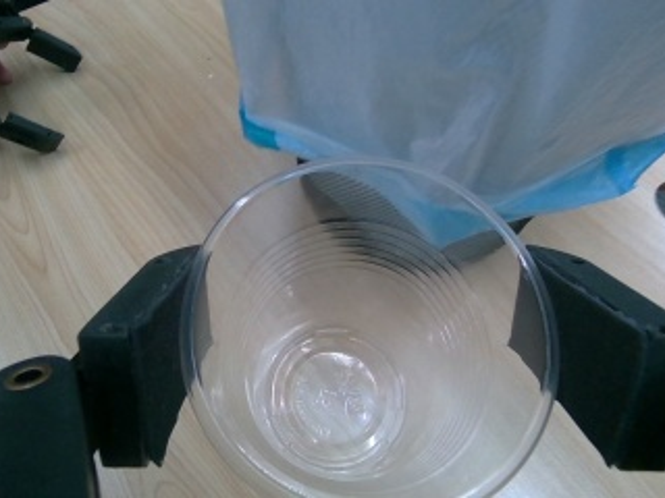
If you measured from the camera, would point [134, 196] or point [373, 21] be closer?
point [373, 21]
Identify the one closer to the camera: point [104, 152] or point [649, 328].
point [649, 328]
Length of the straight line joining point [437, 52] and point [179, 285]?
4.0 in
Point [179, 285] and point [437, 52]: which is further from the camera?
point [437, 52]
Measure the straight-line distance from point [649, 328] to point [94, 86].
17.9 in
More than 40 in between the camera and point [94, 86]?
no
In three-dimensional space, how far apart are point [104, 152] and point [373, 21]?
12.1 in
